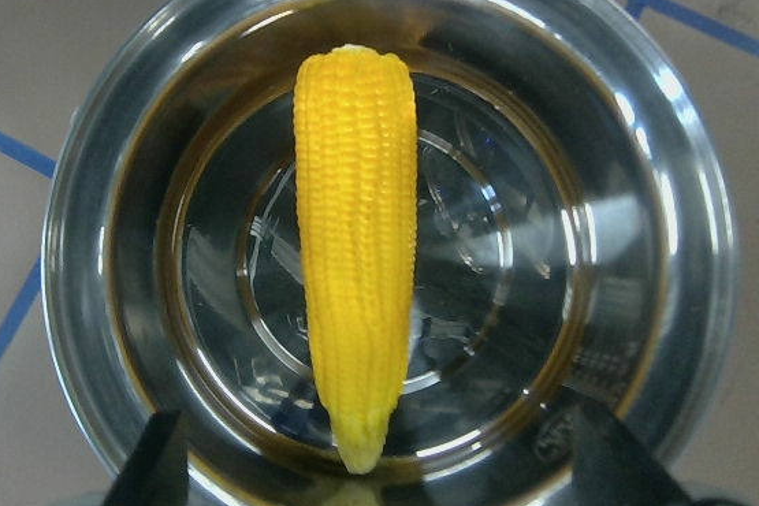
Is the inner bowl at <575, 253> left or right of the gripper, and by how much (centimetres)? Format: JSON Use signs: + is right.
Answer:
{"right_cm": 9.8}
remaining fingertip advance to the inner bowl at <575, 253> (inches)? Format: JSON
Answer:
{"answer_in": 4.7}
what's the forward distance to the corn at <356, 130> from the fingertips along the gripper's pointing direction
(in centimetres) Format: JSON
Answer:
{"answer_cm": 11.0}
